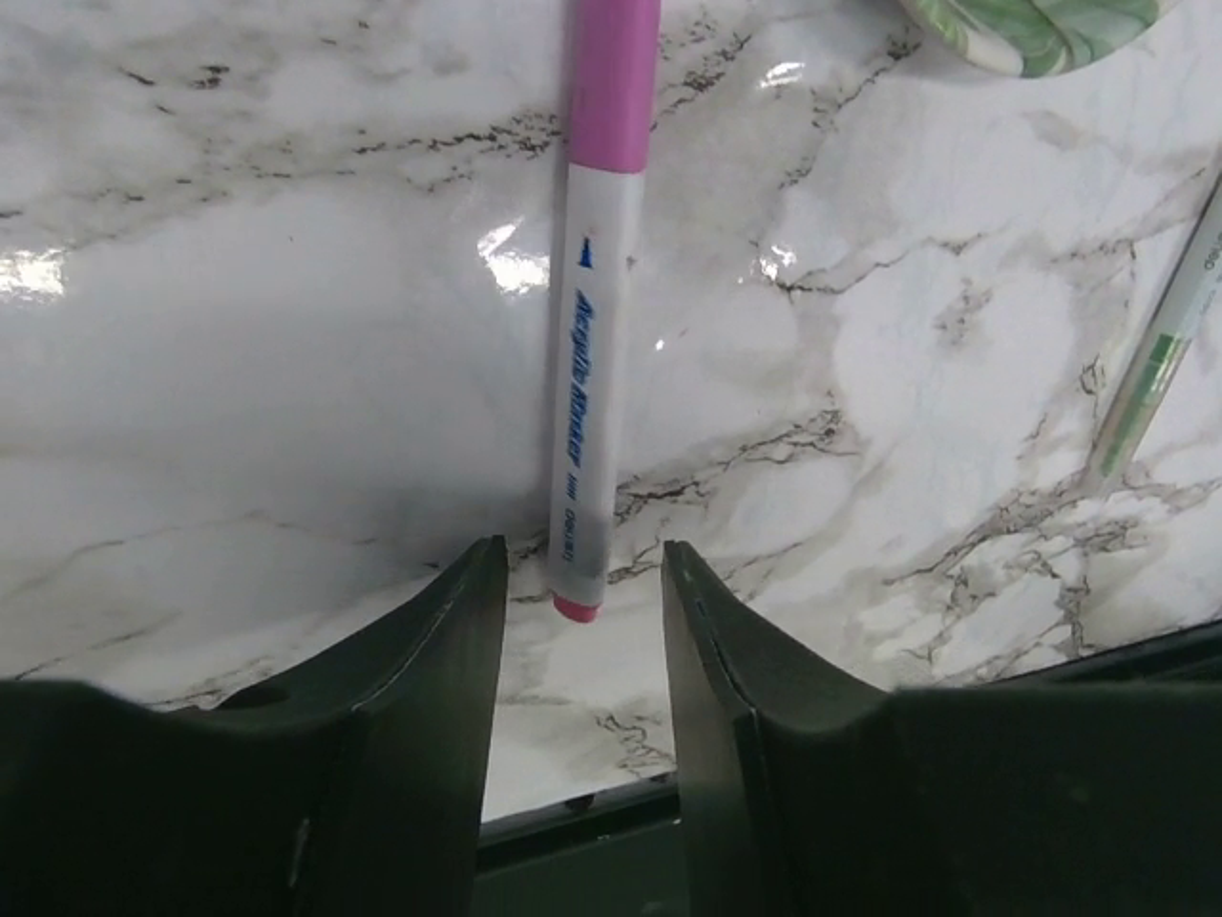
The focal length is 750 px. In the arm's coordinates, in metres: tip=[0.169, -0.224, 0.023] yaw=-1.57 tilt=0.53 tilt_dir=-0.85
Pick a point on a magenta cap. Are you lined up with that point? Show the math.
Magenta cap: pixel (617, 29)
Spot straight below the gripper: (579, 555)
Error right in the image ≈ 0.010 m
Error up in the image ≈ 0.092 m
Image right, in the arm's axes = (cos(yaw), sin(yaw)) = (cos(-1.57), sin(-1.57)) = (0.001, -1.000)
Image up, in the arm's axes = (-sin(yaw), cos(yaw)) = (1.000, 0.001)
Move = error right * image right + error up * image up = 0.010 * (0.001, -1.000) + 0.092 * (1.000, 0.001) = (0.092, -0.010) m
Target = tip + move = (0.169, -0.224) + (0.092, -0.010) = (0.261, -0.234) m
Distance to move = sqrt(0.092^2 + (-0.010)^2) = 0.093 m
Lined up (within 0.02 m)? 0.093 >= 0.02, so no
